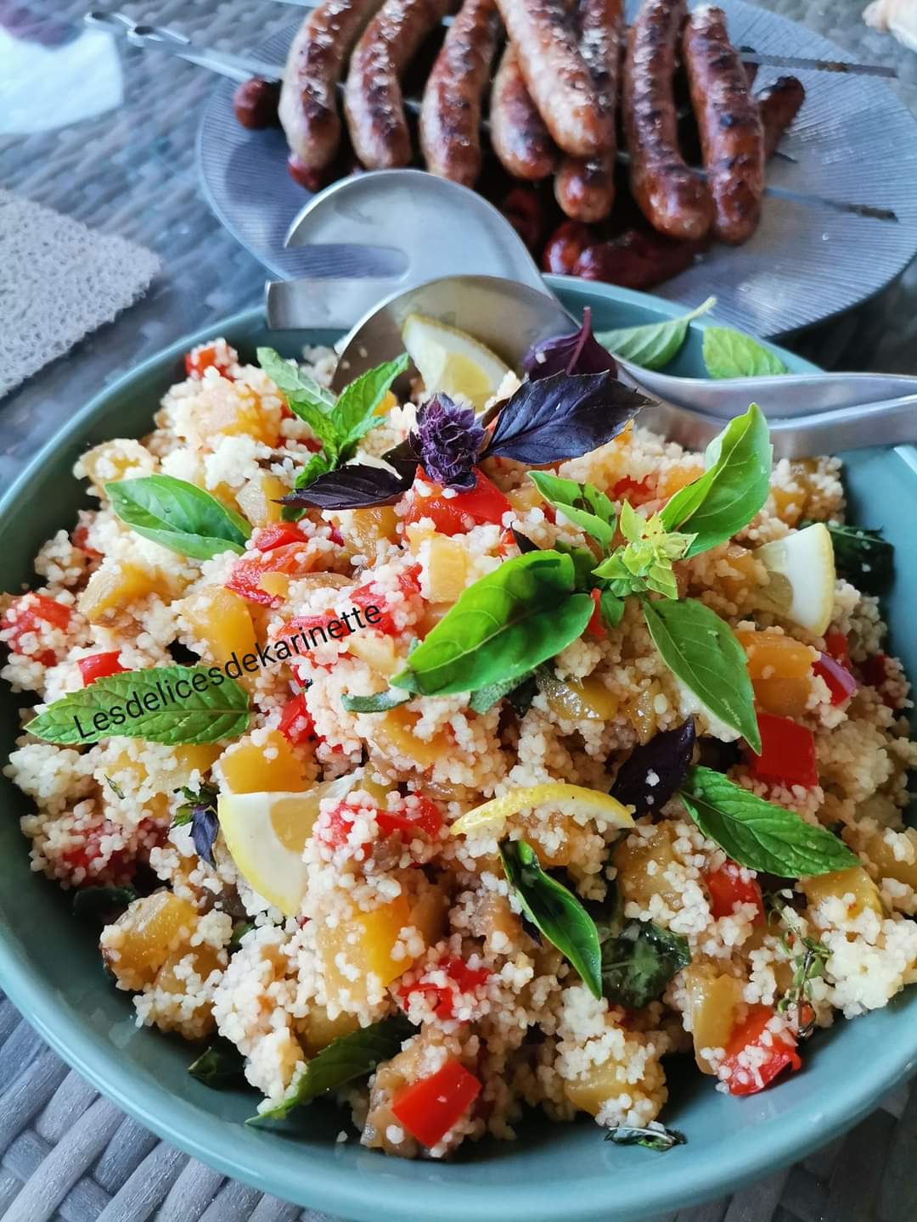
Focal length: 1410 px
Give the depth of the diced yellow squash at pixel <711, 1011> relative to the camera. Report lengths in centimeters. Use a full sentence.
The z-distance from the camera to the diced yellow squash at pixel <711, 1011> is 38.3 cm.
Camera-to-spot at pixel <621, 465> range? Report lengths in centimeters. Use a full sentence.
The range from the camera to the spot at pixel <621, 465> is 44.6 cm.
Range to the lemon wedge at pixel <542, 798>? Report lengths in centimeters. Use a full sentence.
From the viewpoint of this photo, the lemon wedge at pixel <542, 798> is 37.7 cm away.
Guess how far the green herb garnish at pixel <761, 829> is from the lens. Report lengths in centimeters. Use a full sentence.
The distance from the camera to the green herb garnish at pixel <761, 829> is 38.7 cm.
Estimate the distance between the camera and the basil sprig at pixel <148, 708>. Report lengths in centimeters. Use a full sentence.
Measured from the camera, the basil sprig at pixel <148, 708> is 41.0 cm away.
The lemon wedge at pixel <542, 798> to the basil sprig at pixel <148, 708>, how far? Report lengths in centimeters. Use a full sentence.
The vector from the lemon wedge at pixel <542, 798> to the basil sprig at pixel <148, 708> has a length of 11.9 cm.
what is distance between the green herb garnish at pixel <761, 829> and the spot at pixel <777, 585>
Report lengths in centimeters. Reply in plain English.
Straight-line distance, the green herb garnish at pixel <761, 829> to the spot at pixel <777, 585>: 8.4 cm.
